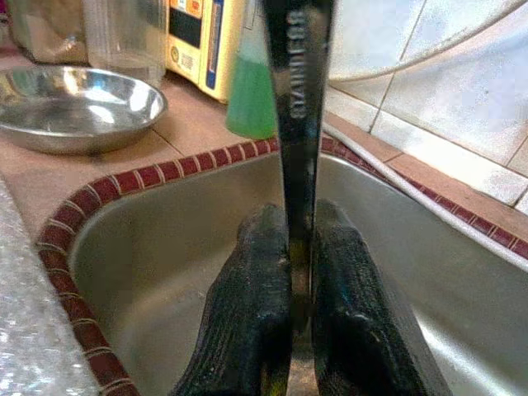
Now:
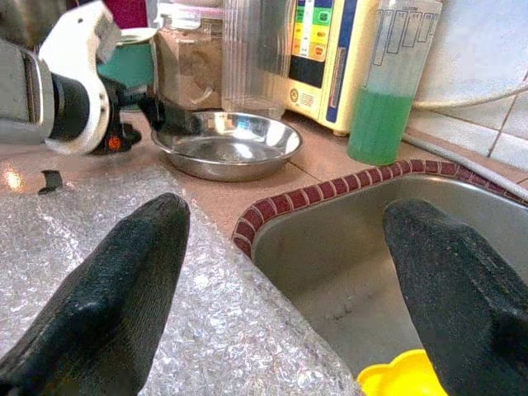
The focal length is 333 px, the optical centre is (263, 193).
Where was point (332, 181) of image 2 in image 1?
[196, 156]
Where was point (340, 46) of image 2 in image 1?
[215, 2]
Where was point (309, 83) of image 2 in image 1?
[188, 42]
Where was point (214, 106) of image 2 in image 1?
[81, 60]
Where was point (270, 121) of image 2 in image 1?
[135, 82]
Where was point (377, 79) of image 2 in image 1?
[249, 45]
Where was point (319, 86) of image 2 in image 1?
[198, 46]
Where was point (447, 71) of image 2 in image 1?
[337, 42]
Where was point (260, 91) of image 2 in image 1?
[135, 46]
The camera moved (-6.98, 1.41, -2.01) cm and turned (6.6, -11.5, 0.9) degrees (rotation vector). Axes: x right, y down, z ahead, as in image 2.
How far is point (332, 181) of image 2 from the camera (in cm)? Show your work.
In image 1: (196, 156)
Lens distortion: small
With the camera's turn undone = (196, 156) rotated by (-6.6, 11.5, -0.9) degrees = (264, 195)
Disparity in x = 264 − 332 = -68 px
Pixels from centre = 264 − 263 = 1 px
Depth = (focal length × move right − pixels from centre × move ahead) ÷ disparity = (333 × (-6.98) − 1 × (-2.01)) ÷ (-68) = (-2324.34 − (-2.01)) ÷ (-68) = -2322.33 ÷ (-68) = 34.2 cm
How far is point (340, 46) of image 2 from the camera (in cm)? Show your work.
In image 1: (215, 2)
Lens distortion: small
With the camera's turn undone = (215, 2) rotated by (-6.6, 11.5, -0.9) degrees = (281, 52)
Disparity in x = 281 − 340 = -59 px
Pixels from centre = 281 − 263 = 18 px
Depth = (focal length × move right − pixels from centre × move ahead) ÷ disparity = (333 × (-6.98) − 18 × (-2.01)) ÷ (-59) = (-2324.34 − (-36.18)) ÷ (-59) = -2288.16 ÷ (-59) = 38.8 cm
